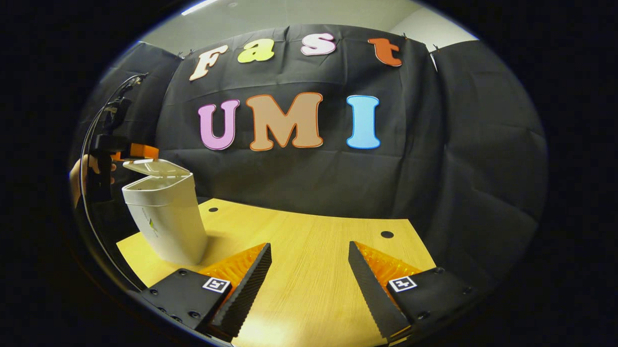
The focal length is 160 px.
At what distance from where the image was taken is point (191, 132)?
779 mm

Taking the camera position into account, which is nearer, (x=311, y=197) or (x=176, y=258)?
(x=176, y=258)

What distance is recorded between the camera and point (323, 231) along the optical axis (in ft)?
1.931

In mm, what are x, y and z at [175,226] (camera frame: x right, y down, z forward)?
(-331, 140, 285)

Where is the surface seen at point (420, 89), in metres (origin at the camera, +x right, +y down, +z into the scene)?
(0.590, -0.525, 0.615)

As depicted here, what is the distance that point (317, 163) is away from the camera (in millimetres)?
759

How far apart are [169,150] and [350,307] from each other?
48.45 inches

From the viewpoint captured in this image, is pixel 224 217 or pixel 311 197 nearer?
pixel 224 217

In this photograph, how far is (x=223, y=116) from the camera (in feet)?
2.514

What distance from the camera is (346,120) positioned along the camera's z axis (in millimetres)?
701

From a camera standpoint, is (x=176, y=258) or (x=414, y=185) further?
(x=414, y=185)

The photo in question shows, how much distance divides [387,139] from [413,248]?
54.0 cm

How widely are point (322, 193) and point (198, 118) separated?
34.32 inches

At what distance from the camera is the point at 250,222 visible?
635 millimetres

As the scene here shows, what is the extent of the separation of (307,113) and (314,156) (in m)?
0.233

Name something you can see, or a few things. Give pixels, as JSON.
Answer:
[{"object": "white desktop bin", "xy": [165, 216]}]

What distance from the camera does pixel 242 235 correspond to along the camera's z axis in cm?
53.0

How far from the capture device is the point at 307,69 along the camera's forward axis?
668 millimetres
